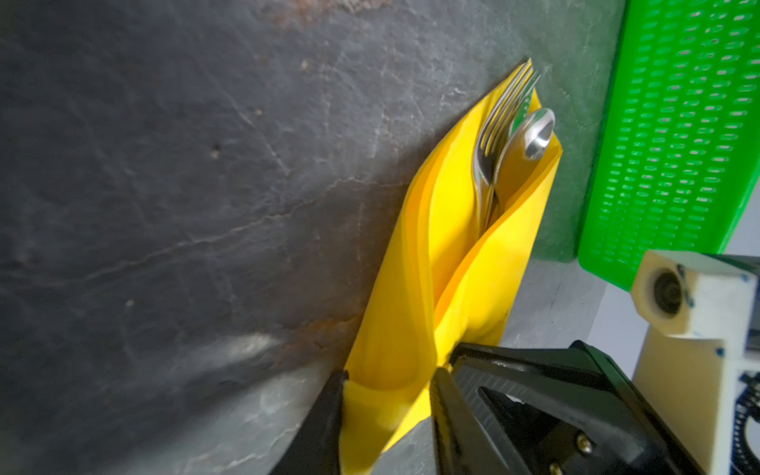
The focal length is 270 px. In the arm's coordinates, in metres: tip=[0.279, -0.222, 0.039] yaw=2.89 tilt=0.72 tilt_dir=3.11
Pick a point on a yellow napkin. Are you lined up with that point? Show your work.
Yellow napkin: at (441, 299)
Going straight down, the gripper lands at: (342, 347)
Error right in the picture ≈ 0.048 m
Error up in the picture ≈ 0.008 m
Picture right, in the arm's axes = (cos(yaw), sin(yaw)) = (cos(2.89), sin(2.89)) = (-0.969, 0.249)
Picture up, in the arm's axes = (-sin(yaw), cos(yaw)) = (-0.249, -0.969)
Move = error right × picture right + error up × picture up = 0.048 × (-0.969, 0.249) + 0.008 × (-0.249, -0.969) = (-0.049, 0.004) m
Goal = tip + move = (0.279, -0.222) + (-0.049, 0.004) = (0.230, -0.218) m
Distance to move = √((-0.049)² + 0.004²) = 0.049 m
Lined up (within 0.02 m)? 0.049 ≥ 0.02, so no
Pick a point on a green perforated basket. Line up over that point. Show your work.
Green perforated basket: at (679, 151)
Going straight down, the gripper lands at: (342, 347)
Error right in the picture ≈ 0.273 m
Error up in the picture ≈ 0.069 m
Picture right, in the arm's axes = (cos(yaw), sin(yaw)) = (cos(2.89), sin(2.89)) = (-0.969, 0.249)
Picture up, in the arm's axes = (-sin(yaw), cos(yaw)) = (-0.249, -0.969)
Move = error right × picture right + error up × picture up = 0.273 × (-0.969, 0.249) + 0.069 × (-0.249, -0.969) = (-0.282, 0.001) m
Goal = tip + move = (0.279, -0.222) + (-0.282, 0.001) = (-0.003, -0.221) m
Distance to move = √((-0.282)² + 0.001²) = 0.282 m
Already lined up (within 0.02 m)? 0.282 ≥ 0.02, so no
